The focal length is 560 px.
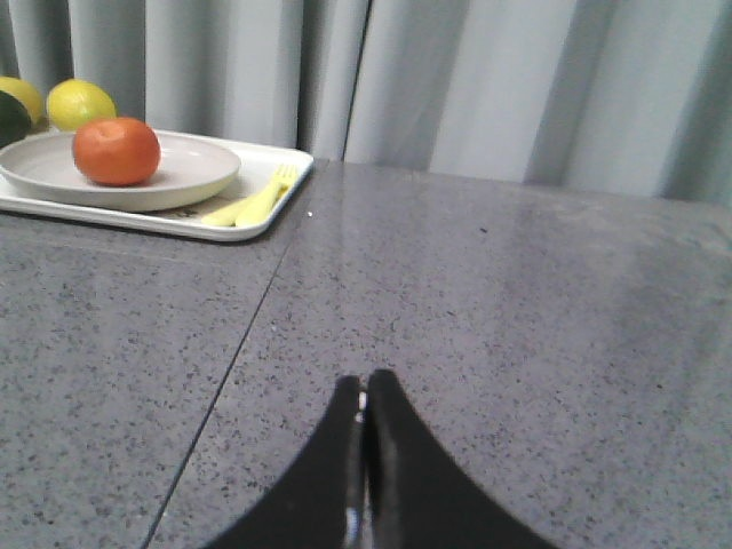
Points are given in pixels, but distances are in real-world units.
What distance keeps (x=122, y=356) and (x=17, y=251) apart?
157mm

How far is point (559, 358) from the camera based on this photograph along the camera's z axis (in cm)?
32.6

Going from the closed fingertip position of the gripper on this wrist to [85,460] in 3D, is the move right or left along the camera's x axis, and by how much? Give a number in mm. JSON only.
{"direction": "left", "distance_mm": 114}

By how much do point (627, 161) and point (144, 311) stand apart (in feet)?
1.863

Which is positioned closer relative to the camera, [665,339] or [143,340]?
[143,340]

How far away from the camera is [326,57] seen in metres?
0.648

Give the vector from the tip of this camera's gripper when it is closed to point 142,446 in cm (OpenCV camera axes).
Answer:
(-9.5, 4.4, 11.6)

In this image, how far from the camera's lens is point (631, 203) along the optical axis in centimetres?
64.7

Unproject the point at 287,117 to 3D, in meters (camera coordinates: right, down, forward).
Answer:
(-0.098, -0.174, 0.673)

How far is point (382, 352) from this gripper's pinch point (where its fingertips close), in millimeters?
196

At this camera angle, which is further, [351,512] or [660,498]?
[660,498]

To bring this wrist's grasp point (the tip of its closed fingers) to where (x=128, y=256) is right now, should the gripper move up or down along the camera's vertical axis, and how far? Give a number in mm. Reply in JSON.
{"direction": "up", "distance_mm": 36}

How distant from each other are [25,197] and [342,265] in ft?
0.844

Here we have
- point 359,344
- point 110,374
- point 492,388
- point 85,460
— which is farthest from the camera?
point 359,344

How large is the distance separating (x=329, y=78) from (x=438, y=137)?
147 mm

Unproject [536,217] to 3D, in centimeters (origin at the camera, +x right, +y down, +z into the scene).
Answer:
(16.8, -4.5, 56.4)

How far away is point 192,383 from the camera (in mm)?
272

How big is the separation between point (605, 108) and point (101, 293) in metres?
0.566

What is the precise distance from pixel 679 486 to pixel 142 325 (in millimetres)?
275

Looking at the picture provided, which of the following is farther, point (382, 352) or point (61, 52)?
point (61, 52)

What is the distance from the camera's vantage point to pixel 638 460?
0.256m

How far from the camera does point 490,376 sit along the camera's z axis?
0.992 ft

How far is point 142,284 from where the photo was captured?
0.354 metres

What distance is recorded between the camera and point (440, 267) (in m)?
0.429

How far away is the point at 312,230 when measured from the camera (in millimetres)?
472

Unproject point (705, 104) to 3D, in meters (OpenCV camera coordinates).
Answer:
(0.376, -0.177, 0.634)

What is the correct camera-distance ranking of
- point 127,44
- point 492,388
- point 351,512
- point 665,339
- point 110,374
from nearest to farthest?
point 351,512 → point 110,374 → point 492,388 → point 665,339 → point 127,44
